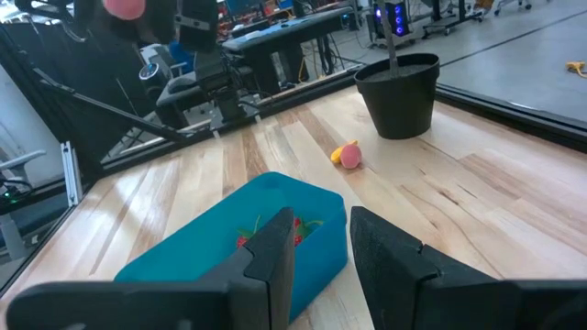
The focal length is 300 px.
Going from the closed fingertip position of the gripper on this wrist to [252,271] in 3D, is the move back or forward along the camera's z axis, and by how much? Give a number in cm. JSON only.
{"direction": "back", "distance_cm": 4.8}

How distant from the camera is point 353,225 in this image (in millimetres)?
99

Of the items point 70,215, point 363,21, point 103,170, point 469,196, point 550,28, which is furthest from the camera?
point 363,21

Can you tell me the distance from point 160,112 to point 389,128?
855mm

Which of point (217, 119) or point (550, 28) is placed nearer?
point (217, 119)

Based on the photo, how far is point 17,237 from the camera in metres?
1.380

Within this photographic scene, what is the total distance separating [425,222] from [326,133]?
0.944 ft

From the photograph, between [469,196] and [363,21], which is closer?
[469,196]

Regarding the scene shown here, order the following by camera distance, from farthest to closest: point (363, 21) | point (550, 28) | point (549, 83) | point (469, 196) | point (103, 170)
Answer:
point (363, 21), point (550, 28), point (549, 83), point (103, 170), point (469, 196)

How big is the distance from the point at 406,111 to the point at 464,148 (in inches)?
3.56

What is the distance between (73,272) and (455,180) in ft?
1.669

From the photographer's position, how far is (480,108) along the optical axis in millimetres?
438

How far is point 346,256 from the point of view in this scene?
0.276 meters

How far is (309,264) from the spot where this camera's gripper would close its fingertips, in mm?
143

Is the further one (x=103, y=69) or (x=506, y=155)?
(x=103, y=69)

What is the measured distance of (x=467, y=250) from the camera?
0.257 m

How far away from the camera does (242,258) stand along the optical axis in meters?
0.068

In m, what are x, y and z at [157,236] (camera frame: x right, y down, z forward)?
(-0.196, 0.100, 0.423)

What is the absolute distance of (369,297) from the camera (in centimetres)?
8.6

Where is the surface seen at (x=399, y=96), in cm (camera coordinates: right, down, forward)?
(14.4, -9.6, 40.8)

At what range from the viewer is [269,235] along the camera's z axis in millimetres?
81

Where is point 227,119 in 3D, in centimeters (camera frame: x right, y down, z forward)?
(-16.5, -11.4, 72.7)

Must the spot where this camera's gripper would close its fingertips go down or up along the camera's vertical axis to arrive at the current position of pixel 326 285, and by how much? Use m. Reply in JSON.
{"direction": "down", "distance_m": 0.088}

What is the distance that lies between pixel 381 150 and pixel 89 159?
0.651 meters

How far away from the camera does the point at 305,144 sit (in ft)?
1.764

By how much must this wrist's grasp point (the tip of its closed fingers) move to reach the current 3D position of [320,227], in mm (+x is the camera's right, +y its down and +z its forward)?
(10, 31, 128)

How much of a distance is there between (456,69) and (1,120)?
183.85 inches
